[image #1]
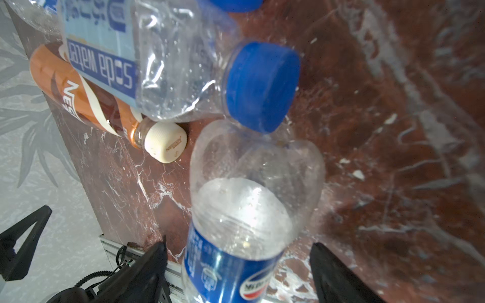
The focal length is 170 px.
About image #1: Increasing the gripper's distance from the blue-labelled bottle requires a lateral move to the right.
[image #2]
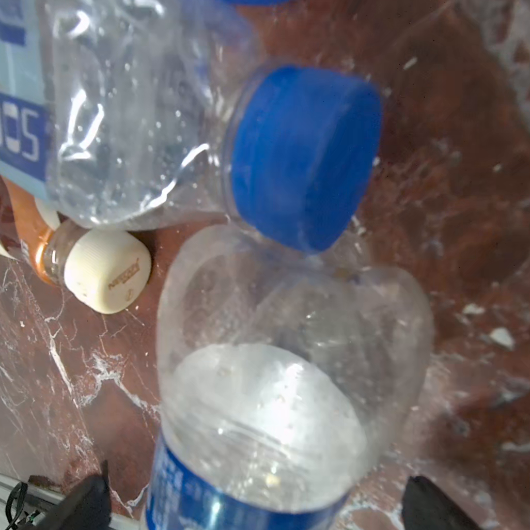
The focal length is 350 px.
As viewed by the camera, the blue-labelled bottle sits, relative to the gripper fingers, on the left.
